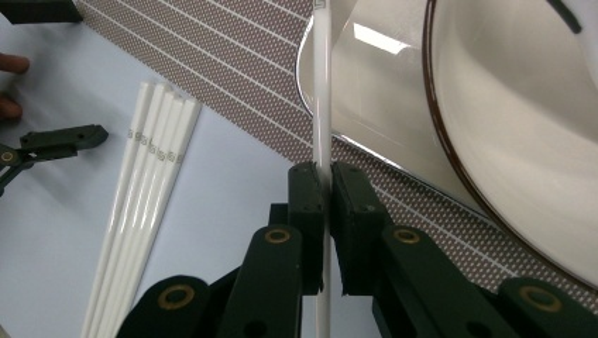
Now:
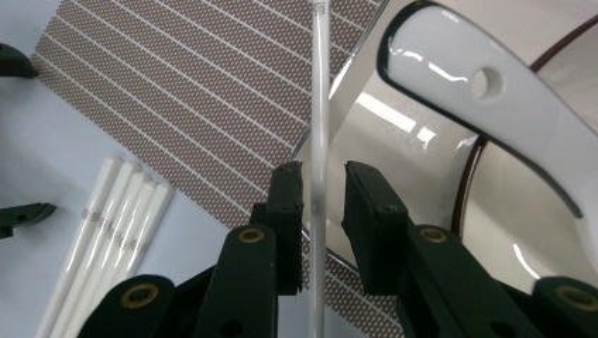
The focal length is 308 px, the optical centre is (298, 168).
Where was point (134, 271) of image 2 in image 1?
[172, 184]
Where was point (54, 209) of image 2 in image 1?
[107, 135]
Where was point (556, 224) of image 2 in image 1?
[577, 81]
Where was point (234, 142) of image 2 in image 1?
[251, 53]
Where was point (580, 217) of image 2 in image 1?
[581, 28]
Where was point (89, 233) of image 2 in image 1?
[135, 150]
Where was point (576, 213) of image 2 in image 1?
[575, 23]
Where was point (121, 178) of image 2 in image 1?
[156, 98]
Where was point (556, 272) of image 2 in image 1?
[576, 132]
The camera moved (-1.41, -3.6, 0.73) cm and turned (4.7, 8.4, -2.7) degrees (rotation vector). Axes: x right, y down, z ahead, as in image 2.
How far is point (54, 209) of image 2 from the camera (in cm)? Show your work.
Same point in image 1: (107, 135)
Lens distortion: small
With the camera's turn undone = (107, 135) rotated by (-4.7, -8.4, 2.7) degrees = (41, 147)
Parallax in y = 147 - 209 = -62 px
Pixels from centre = 147 - 168 = -21 px
Depth = (focal length * move down - pixels from centre * move ahead) / parallax = (308 * (-3.6) - (-21) * 0.73) / (-62) = (-1108.8 - (-15.33)) / (-62) = -1093.47 / (-62) = 17.6 cm
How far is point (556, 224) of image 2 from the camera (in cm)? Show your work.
Same point in image 1: (577, 81)
Lens distortion: small
With the camera's turn undone = (577, 81) rotated by (-4.7, -8.4, 2.7) degrees = (503, 126)
Parallax in y = 126 - 224 = -98 px
Pixels from centre = 126 - 168 = -42 px
Depth = (focal length * move down - pixels from centre * move ahead) / parallax = (308 * (-3.6) - (-42) * 0.73) / (-98) = (-1108.8 - (-30.66)) / (-98) = -1078.14 / (-98) = 11.0 cm
